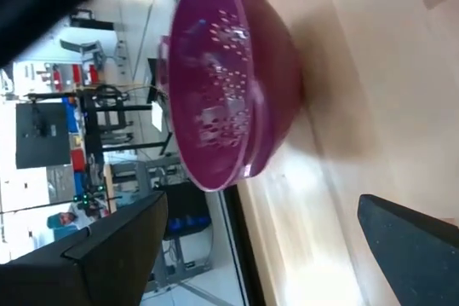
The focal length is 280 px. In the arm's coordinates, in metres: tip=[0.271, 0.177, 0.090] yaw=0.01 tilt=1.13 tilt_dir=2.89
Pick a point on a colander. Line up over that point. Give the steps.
Colander: at (229, 94)
Going straight down, the gripper lands at: (403, 183)
Error right in the image ≈ -0.133 m
Error up in the image ≈ 0.058 m
Image right, in the arm's axes = (cos(yaw), sin(yaw)) = (cos(0.01), sin(0.01)) = (1.000, 0.010)
Image up, in the arm's axes = (-sin(yaw), cos(yaw)) = (-0.010, 1.000)
Move = error right × image right + error up × image up = -0.133 × (1.000, 0.010) + 0.058 × (-0.010, 1.000) = (-0.134, 0.057) m
Goal = tip + move = (0.271, 0.177) + (-0.134, 0.057) = (0.137, 0.234) m
Distance to move = √((-0.134)² + 0.057²) = 0.146 m
Lined up to begin with (within 0.02 m)? 0.146 ≥ 0.02, so no
